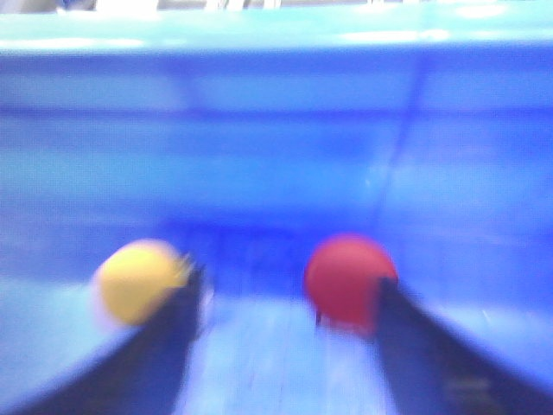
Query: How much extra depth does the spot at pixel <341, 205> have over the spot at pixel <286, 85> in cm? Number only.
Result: 8.4
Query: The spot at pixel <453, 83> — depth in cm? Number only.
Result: 12.6
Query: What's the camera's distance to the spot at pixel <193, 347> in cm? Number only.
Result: 9.6
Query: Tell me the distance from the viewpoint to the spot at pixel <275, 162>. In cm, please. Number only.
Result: 18.0
